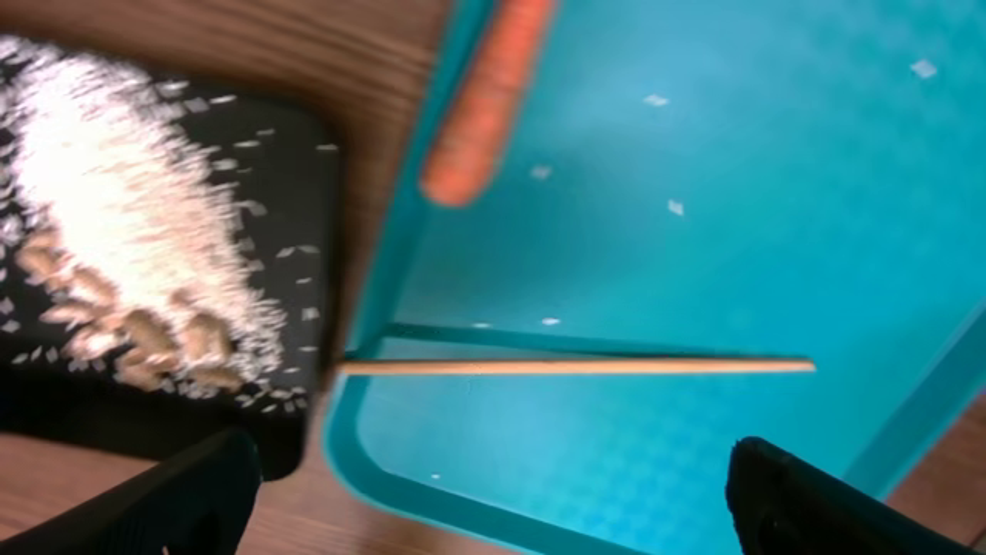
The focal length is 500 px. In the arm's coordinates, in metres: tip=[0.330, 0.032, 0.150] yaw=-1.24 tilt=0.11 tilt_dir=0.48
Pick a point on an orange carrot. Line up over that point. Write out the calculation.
Orange carrot: at (473, 133)
Spot straight below the gripper: (498, 241)
Offset right in the picture ≈ -0.011 m
Offset up in the picture ≈ 0.051 m
Picture right, in the arm's axes = (cos(yaw), sin(yaw)) = (cos(-1.24), sin(-1.24)) = (0.325, -0.946)
Picture up, in the arm's axes = (-sin(yaw), cos(yaw)) = (0.946, 0.325)
Move = offset right · picture right + offset up · picture up = -0.011 · (0.325, -0.946) + 0.051 · (0.946, 0.325) = (0.045, 0.027) m
New position = tip + move = (0.330, 0.032) + (0.045, 0.027) = (0.375, 0.059) m
Distance to move = √(0.045² + 0.027²) = 0.052 m
Lined up before moving (within 0.02 m)? 0.052 ≥ 0.02, so no
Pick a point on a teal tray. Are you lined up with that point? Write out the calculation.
Teal tray: at (734, 201)
Spot straight below the gripper: (498, 241)
Offset right in the picture ≈ 0.107 m
Offset up in the picture ≈ 0.022 m
Picture right, in the arm's axes = (cos(yaw), sin(yaw)) = (cos(-1.24), sin(-1.24)) = (0.325, -0.946)
Picture up, in the arm's axes = (-sin(yaw), cos(yaw)) = (0.946, 0.325)
Move = offset right · picture right + offset up · picture up = 0.107 · (0.325, -0.946) + 0.022 · (0.946, 0.325) = (0.056, -0.094) m
New position = tip + move = (0.330, 0.032) + (0.056, -0.094) = (0.386, -0.062) m
Distance to move = √(0.056² + (-0.094)²) = 0.109 m
Lined up (within 0.02 m)? 0.109 ≥ 0.02, so no
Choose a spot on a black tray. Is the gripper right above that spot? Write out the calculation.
Black tray: at (63, 406)
Spot straight below the gripper: (498, 241)
Offset right in the picture ≈ -0.228 m
Offset up in the picture ≈ -0.090 m
Picture right, in the arm's axes = (cos(yaw), sin(yaw)) = (cos(-1.24), sin(-1.24)) = (0.325, -0.946)
Picture up, in the arm's axes = (-sin(yaw), cos(yaw)) = (0.946, 0.325)
Move = offset right · picture right + offset up · picture up = -0.228 · (0.325, -0.946) + (-0.090) · (0.946, 0.325) = (-0.159, 0.186) m
New position = tip + move = (0.330, 0.032) + (-0.159, 0.186) = (0.171, 0.218) m
Distance to move = √((-0.159)² + 0.186²) = 0.245 m
Lined up (within 0.02 m)? 0.245 ≥ 0.02, so no
